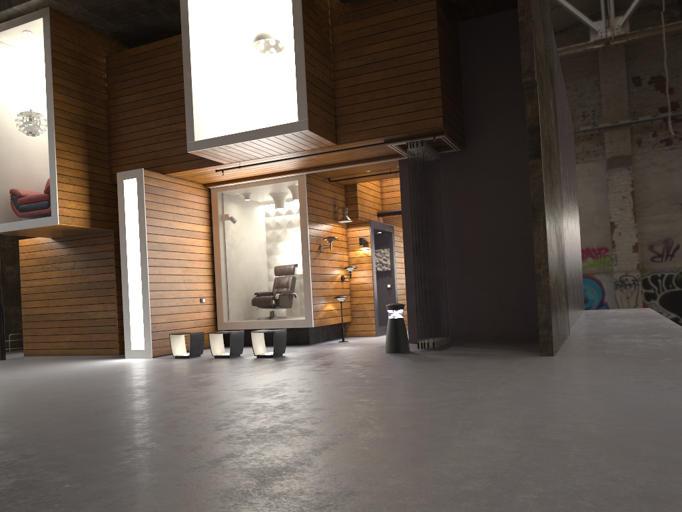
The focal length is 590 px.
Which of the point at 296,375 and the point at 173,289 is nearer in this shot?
the point at 296,375

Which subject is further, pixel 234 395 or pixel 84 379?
pixel 84 379

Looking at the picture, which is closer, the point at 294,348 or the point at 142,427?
the point at 142,427

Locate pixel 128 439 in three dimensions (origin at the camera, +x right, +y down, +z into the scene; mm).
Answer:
(-1343, 972, 3722)

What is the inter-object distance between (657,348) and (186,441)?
5.97m

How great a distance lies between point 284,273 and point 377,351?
386 cm

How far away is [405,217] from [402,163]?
0.91 meters

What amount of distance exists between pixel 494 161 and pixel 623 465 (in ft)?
23.4

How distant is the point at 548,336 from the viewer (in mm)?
6934

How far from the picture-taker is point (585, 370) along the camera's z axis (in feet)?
18.6

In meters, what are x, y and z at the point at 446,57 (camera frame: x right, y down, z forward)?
(1.51, -3.28, 8.47)

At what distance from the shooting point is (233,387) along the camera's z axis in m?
5.80

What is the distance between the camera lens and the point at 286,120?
9937mm

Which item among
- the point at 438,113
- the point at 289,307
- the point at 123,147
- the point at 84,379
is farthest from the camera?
the point at 289,307

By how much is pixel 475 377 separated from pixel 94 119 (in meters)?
8.18

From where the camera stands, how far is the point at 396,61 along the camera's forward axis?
327 inches

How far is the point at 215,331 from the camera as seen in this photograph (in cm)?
1110

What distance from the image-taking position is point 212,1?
30.2 feet

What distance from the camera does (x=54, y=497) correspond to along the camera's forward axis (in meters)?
2.65

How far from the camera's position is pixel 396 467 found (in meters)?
2.82

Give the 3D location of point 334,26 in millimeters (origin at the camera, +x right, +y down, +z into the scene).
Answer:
(-104, -3837, 8741)

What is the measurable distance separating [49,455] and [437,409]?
2.48 m

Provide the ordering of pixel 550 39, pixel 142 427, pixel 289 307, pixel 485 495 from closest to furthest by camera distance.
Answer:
pixel 485 495 → pixel 142 427 → pixel 550 39 → pixel 289 307
